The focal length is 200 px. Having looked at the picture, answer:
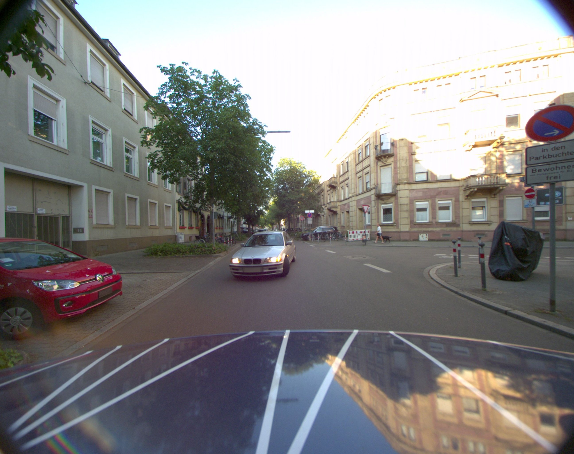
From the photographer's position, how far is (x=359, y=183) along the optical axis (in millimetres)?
23380

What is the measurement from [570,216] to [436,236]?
8.51m

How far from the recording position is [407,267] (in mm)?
8048

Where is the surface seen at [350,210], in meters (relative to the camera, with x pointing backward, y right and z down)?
(-25.36, 7.82, -2.36)

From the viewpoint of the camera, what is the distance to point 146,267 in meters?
8.88

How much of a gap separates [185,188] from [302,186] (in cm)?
1911

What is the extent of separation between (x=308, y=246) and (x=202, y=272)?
1109 cm

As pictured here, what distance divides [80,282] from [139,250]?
12948 mm

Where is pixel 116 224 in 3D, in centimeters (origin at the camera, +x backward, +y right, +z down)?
(-1240, -1058, -33)

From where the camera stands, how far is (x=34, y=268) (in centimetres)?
384

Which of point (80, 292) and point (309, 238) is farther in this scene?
point (309, 238)

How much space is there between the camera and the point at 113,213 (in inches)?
480

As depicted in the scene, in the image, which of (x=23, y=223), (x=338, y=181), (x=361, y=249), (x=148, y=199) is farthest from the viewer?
(x=338, y=181)

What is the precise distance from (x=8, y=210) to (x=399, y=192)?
23133 millimetres

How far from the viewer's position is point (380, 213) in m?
19.0

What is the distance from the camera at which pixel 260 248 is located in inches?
311

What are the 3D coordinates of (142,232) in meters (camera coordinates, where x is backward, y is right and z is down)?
(-15.00, -10.80, 0.23)

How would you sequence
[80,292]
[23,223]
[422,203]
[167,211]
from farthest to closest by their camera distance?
[167,211] > [422,203] > [23,223] > [80,292]

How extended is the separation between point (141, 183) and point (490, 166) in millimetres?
26916

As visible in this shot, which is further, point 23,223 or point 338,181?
point 338,181

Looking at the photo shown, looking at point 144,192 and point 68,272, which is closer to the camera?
point 68,272

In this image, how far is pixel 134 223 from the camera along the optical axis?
564 inches

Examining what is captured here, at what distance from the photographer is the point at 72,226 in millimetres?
10162
